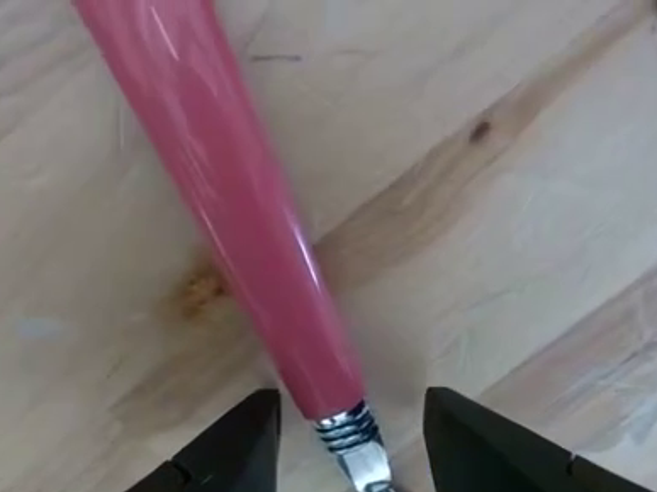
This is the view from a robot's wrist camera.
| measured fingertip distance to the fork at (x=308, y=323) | 3.0 cm |
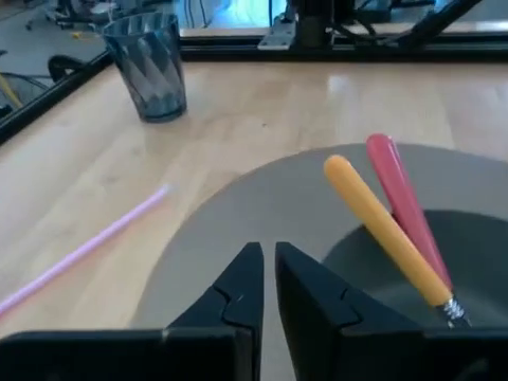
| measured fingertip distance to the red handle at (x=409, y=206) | 12.0 cm |
